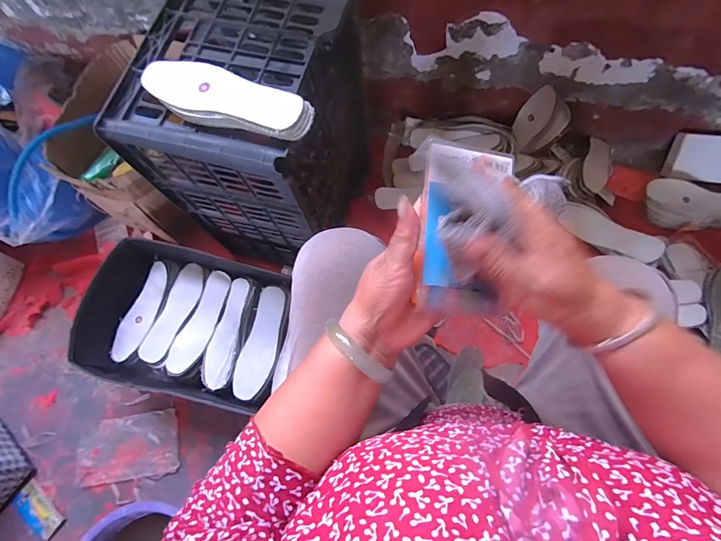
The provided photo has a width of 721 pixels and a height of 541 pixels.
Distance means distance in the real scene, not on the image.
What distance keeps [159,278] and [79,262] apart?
322 millimetres

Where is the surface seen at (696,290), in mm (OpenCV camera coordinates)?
(698, 41, 768)

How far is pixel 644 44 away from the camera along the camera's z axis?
0.698 m

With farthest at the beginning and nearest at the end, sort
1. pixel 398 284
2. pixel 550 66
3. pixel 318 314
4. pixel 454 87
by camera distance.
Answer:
pixel 454 87
pixel 550 66
pixel 318 314
pixel 398 284

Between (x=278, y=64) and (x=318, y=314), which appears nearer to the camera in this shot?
(x=318, y=314)

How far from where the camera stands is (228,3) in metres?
0.570

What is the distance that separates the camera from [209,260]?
809 millimetres

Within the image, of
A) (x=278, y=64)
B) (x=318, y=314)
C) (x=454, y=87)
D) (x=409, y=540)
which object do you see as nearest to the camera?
(x=409, y=540)

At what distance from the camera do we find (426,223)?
1.004ft

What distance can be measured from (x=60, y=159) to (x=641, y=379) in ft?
3.285

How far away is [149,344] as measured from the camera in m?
0.777

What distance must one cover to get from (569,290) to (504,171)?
0.420ft

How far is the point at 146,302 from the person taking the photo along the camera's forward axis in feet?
2.663

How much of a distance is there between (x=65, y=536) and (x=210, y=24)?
1.031m

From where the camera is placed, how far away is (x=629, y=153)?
3.095 ft

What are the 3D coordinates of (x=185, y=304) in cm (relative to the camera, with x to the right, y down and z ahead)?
(-38.6, 7.5, 81.5)

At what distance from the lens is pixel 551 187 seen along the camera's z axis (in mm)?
345

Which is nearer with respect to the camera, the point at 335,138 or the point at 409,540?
the point at 409,540

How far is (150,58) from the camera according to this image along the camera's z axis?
0.532 m

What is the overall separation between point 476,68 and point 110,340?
97.4 centimetres

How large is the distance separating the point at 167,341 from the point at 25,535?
491mm

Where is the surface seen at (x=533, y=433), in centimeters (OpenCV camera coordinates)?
(13.0, 12.2, 27.8)

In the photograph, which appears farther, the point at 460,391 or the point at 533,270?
the point at 460,391
